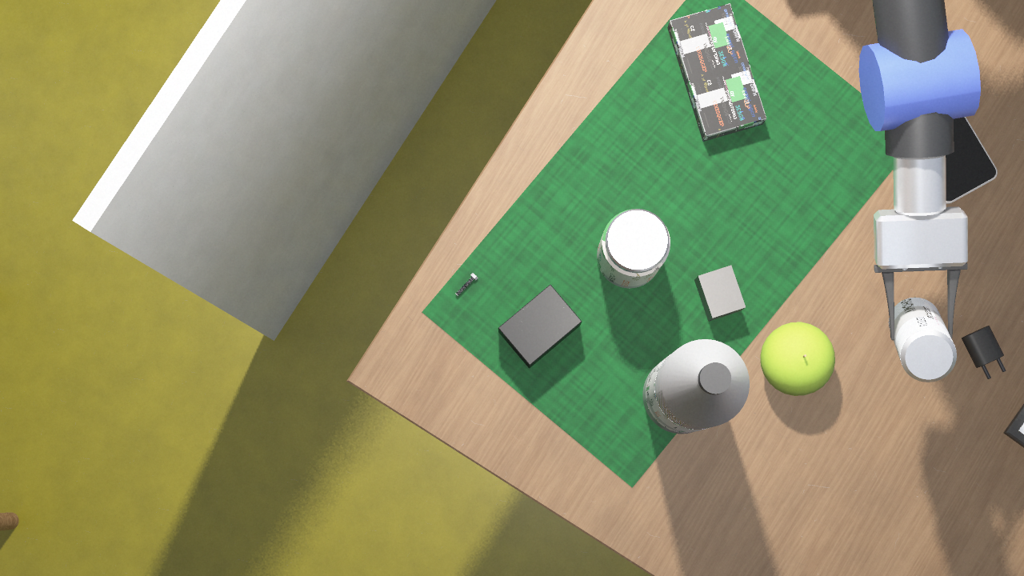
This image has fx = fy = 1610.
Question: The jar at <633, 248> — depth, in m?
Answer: Roughly 1.72 m.

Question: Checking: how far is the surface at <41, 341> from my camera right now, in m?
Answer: Roughly 2.65 m.

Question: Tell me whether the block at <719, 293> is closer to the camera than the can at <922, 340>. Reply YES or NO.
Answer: NO.

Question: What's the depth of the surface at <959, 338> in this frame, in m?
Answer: Roughly 1.85 m.

